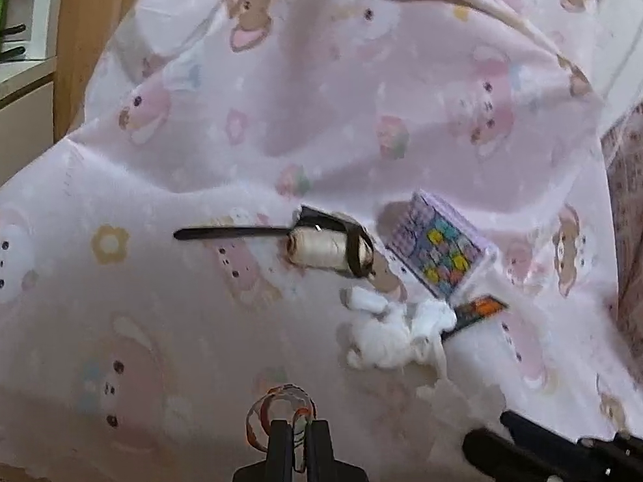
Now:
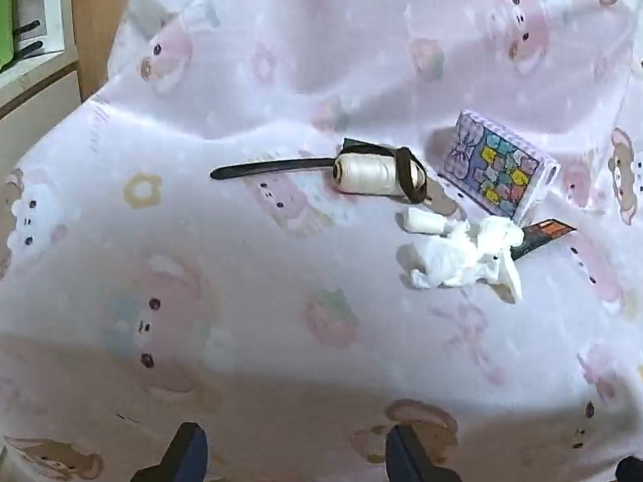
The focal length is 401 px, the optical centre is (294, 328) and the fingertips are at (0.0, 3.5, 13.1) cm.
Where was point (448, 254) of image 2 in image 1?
[383, 338]
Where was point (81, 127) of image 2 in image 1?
[56, 168]
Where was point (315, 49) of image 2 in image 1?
[288, 115]
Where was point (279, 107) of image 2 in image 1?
[245, 168]
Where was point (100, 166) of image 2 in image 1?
[72, 213]
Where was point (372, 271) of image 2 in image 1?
[313, 350]
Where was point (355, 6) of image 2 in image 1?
[331, 80]
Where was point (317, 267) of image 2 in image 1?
[264, 343]
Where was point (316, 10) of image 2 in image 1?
[294, 78]
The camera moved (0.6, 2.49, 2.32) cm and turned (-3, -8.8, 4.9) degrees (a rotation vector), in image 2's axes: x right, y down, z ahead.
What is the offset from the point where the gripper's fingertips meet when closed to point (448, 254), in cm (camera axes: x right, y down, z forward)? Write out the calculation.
Same point in image 1: (383, 338)
Lens distortion: too large to triangulate
Depth by eye ≈ 18.1 cm
Right of the camera ≈ 7.5 cm
Down from the camera ≈ -3.5 cm
Offset = (right, down, depth) - fingertips = (7.5, -3.5, 18.1) - (0.0, 3.5, 13.1) = (7.5, -7.0, 5.0) cm
Is that point where the fingertips would close? no
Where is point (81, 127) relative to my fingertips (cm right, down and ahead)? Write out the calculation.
Same point in image 1: (56, 168)
Lens distortion: too large to triangulate
Depth by eye ≈ 21.0 cm
Right of the camera ≈ -13.8 cm
Down from the camera ≈ -13.0 cm
Offset = (right, down, depth) - fingertips = (-13.8, -13.0, 21.0) - (0.0, 3.5, 13.1) = (-13.8, -16.5, 7.9) cm
Is that point where the fingertips would close? no
